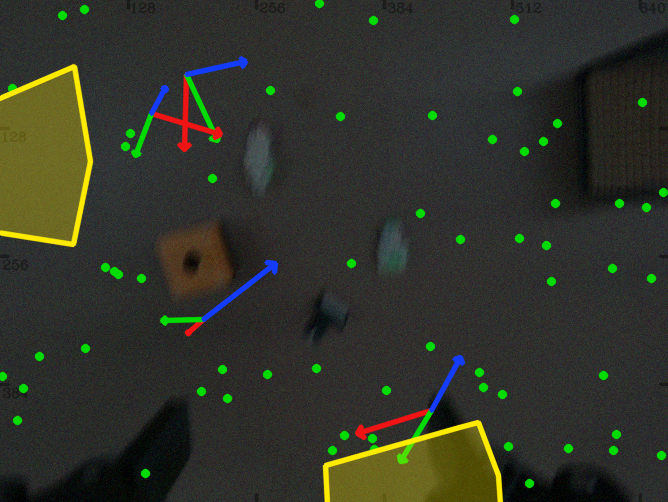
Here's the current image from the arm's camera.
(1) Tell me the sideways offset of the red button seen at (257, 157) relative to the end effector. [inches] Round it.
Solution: left 3 inches
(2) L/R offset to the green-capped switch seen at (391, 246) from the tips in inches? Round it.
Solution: right 3 inches
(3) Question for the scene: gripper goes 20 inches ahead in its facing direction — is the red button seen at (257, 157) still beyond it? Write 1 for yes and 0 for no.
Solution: 0
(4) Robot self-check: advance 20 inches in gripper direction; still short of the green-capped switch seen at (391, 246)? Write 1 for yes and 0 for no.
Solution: 0
